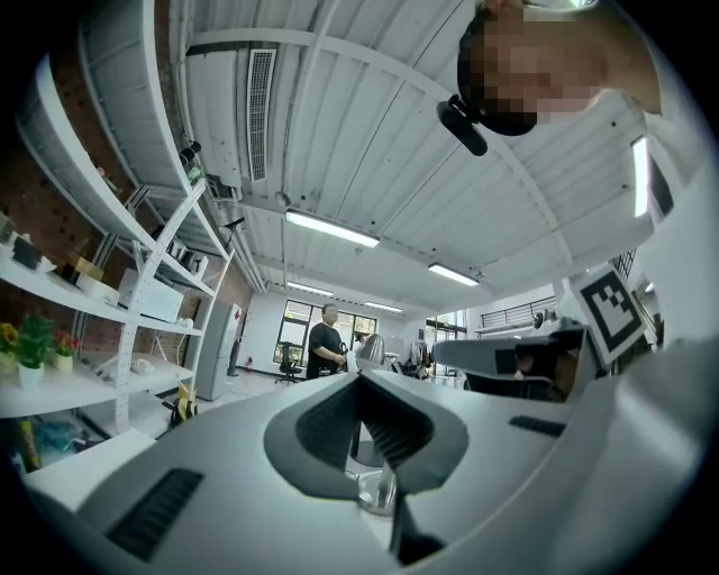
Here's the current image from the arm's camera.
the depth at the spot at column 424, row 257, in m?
3.15 metres

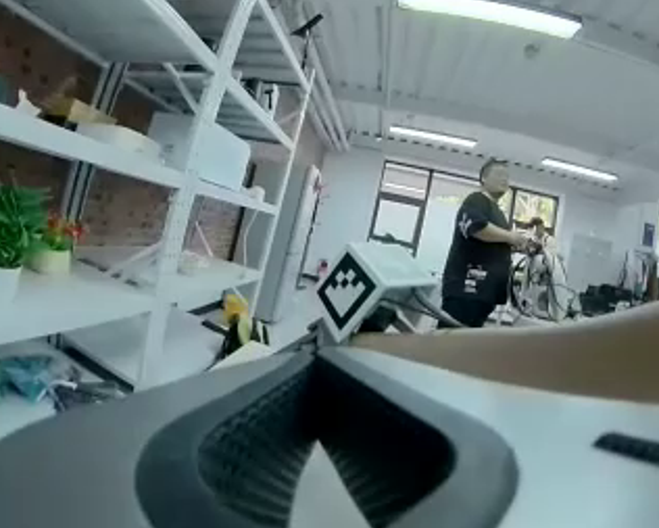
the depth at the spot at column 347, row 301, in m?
0.28 metres

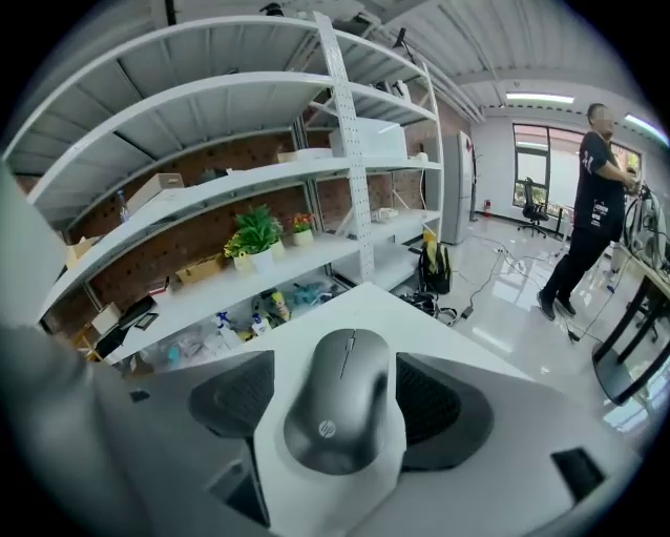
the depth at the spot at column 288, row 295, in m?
1.12 metres

